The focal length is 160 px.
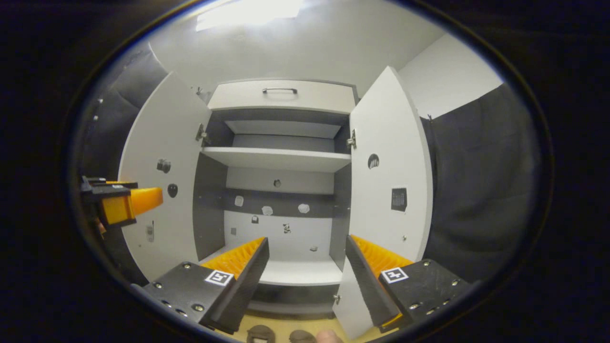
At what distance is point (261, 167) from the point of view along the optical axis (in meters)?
0.667

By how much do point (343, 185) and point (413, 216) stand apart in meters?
0.372

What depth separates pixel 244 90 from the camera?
0.420 metres

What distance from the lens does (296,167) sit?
62.6 centimetres

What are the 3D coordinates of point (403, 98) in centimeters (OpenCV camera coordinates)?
(16.4, -14.5, 18.8)

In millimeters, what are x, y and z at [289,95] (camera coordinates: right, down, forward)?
(-54, -288, 430)

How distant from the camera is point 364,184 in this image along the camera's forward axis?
1.127 ft

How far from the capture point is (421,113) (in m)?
1.042

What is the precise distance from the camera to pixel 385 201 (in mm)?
249

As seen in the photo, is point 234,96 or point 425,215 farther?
point 234,96

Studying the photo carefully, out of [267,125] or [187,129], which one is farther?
[267,125]

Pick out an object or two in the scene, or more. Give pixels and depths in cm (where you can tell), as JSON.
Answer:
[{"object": "pale wood-toned floor", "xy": [286, 325]}, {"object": "shoe cabinet", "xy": [281, 157], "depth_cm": 47.5}, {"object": "white bottom shelf", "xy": [300, 274], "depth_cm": 46.1}]

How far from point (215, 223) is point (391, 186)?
638 mm

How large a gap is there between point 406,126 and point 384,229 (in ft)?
0.676

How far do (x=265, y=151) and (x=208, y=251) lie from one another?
49.6 cm

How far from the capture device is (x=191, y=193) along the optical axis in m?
0.360

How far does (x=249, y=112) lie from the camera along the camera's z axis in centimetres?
44.9

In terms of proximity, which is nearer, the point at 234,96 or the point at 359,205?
the point at 359,205
